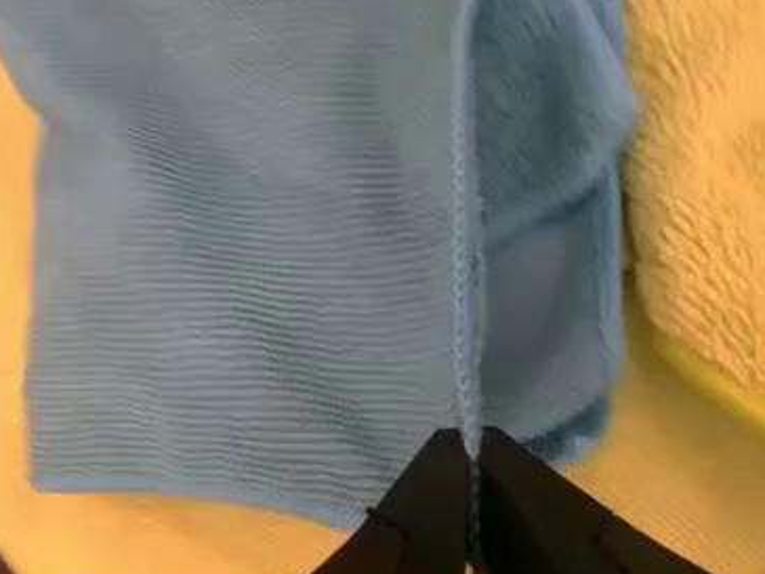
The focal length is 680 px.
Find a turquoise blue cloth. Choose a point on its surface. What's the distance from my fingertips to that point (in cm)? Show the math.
Where the fingertips would meet: pixel (465, 453), depth ≈ 10.9 cm
Turquoise blue cloth: pixel (339, 123), depth ≈ 14.3 cm
Ahead = object depth - fingertip depth = 14.3 - 10.9 = 3.4 cm
Right of the fingertips ≈ -2.3 cm
Down from the fingertips ≈ -6.4 cm
Distance = sqrt(ahead^2 + right^2 + down^2) = sqrt(3.4^2 + (-2.3)^2 + (-6.4)^2) = 7.6 cm
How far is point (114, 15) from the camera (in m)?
0.16
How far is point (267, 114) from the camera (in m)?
0.15
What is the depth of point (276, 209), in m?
0.14
